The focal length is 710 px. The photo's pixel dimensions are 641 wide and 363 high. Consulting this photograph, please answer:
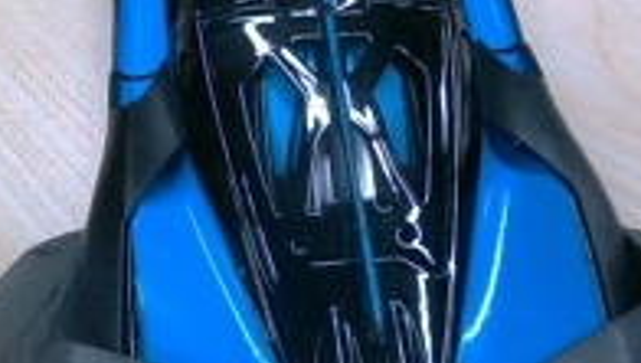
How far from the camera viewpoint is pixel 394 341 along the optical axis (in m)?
0.070

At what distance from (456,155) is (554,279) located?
0.055 feet

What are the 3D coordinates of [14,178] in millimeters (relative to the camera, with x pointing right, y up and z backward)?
(-53, 1, -121)

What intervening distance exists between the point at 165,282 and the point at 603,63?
10.3cm

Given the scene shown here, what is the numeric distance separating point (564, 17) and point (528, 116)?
7.3cm

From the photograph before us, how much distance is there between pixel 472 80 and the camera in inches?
3.32

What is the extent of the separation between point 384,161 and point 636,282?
1.18 inches

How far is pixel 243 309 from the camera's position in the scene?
0.229 feet

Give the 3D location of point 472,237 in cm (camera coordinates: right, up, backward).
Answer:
(1.6, -0.6, -7.5)

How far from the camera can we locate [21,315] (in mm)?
67

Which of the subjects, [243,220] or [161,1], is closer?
[243,220]

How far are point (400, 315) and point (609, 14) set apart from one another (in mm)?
101

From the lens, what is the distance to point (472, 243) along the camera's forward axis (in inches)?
2.94

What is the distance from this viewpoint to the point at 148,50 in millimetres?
91

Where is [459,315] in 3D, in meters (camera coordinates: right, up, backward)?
(0.014, -0.013, -0.070)

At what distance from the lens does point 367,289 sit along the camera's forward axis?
0.070m

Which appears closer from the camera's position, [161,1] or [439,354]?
[439,354]

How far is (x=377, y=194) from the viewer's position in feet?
0.245

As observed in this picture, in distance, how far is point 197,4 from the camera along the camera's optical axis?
8.7 cm
